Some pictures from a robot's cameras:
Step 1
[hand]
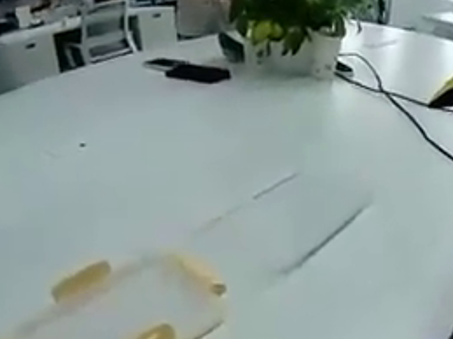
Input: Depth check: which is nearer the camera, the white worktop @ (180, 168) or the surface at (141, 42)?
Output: the white worktop @ (180, 168)
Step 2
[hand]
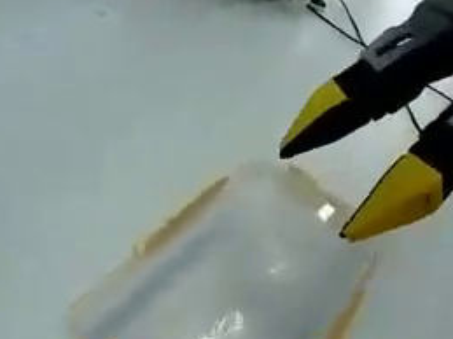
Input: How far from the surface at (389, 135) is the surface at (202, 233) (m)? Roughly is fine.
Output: about 0.3 m
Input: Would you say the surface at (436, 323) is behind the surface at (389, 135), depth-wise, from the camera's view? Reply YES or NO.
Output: NO
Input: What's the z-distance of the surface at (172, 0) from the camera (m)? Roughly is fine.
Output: about 0.6 m
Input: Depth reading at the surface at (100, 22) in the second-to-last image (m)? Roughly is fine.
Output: about 3.0 m
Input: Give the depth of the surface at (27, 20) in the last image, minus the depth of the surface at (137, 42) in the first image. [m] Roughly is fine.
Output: -2.9 m
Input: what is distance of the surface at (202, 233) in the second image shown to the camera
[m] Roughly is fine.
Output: about 0.3 m
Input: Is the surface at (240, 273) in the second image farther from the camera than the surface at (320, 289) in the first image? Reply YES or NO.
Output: NO
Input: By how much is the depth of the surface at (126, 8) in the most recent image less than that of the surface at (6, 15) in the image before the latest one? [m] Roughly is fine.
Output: 4.0 m
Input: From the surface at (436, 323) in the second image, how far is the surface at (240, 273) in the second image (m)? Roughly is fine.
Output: about 0.2 m
